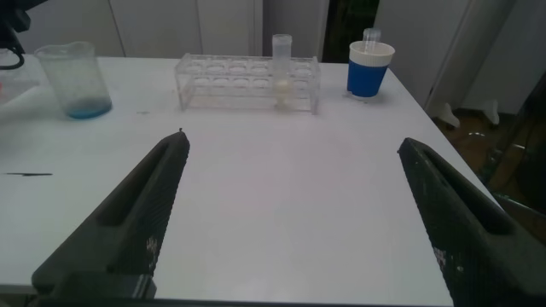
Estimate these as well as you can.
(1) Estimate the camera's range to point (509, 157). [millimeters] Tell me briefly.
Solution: Around 1513 millimeters.
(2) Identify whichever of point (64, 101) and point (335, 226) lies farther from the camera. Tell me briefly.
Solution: point (64, 101)
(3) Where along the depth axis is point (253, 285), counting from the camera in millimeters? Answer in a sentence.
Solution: I'd say 254 millimeters.
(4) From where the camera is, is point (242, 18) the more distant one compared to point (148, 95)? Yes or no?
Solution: yes
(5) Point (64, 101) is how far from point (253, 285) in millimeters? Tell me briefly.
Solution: approx 417 millimeters
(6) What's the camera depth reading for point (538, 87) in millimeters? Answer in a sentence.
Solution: It's roughly 865 millimeters from the lens.
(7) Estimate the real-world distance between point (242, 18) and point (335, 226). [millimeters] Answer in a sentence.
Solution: It comes to 974 millimeters.
